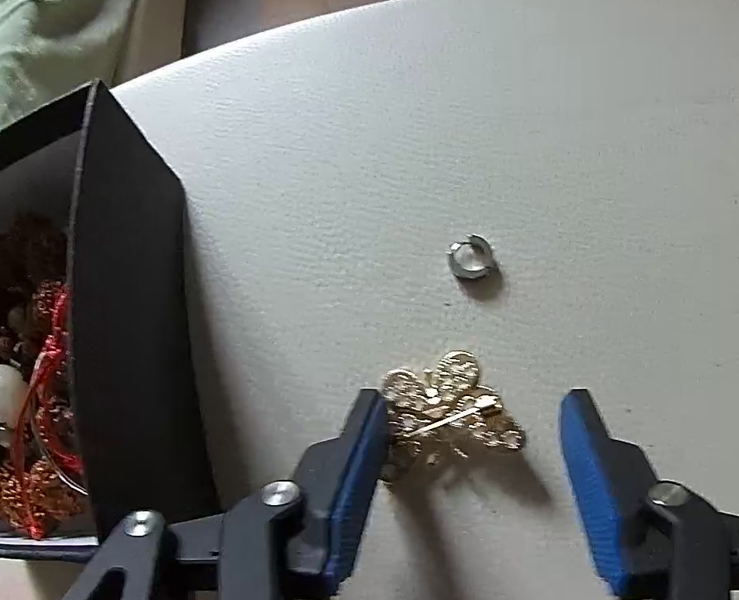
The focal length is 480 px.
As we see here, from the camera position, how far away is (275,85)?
0.17 meters

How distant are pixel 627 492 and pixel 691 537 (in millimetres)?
17

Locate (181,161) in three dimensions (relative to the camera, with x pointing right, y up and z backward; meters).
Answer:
(-0.072, 0.050, -0.166)

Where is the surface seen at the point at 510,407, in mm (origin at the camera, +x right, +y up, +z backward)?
(38, -30, -127)

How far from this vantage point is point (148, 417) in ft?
0.36

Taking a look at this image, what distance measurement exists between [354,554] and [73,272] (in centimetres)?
8.0

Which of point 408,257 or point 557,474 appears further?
point 408,257

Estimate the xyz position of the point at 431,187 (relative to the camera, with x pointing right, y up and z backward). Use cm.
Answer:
(1.9, 3.6, -14.9)

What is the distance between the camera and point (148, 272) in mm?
127

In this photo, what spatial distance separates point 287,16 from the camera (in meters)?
0.79

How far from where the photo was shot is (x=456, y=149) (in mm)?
151

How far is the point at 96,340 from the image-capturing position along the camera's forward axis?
0.313 feet

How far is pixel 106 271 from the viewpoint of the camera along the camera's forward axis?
0.10 meters

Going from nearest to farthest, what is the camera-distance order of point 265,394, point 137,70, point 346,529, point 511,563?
point 346,529
point 511,563
point 265,394
point 137,70

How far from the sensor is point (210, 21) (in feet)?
2.69

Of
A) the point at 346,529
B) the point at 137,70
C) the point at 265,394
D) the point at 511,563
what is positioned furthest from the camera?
the point at 137,70

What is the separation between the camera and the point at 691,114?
0.463ft

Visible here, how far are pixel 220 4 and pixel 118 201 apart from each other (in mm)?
953

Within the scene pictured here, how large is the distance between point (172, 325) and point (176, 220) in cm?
3.8

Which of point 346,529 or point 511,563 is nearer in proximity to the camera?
point 346,529

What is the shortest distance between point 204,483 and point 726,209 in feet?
0.62

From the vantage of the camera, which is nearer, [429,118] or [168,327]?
[168,327]

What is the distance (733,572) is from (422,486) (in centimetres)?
8.4
